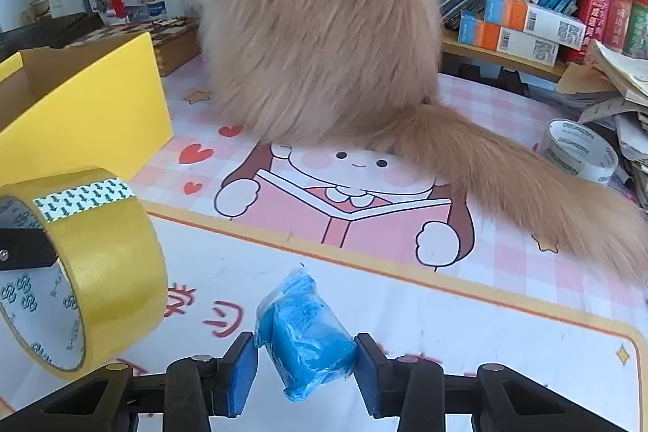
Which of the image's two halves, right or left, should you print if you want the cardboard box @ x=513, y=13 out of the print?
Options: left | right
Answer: left
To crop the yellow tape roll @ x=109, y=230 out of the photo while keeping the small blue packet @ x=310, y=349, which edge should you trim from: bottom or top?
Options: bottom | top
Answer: top
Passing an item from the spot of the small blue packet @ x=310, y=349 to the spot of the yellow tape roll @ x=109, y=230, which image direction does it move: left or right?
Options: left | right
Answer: left
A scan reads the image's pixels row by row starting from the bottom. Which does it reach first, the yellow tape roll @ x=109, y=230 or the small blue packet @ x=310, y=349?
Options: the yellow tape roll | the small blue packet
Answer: the small blue packet
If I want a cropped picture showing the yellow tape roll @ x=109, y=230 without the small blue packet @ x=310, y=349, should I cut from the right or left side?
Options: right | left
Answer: right
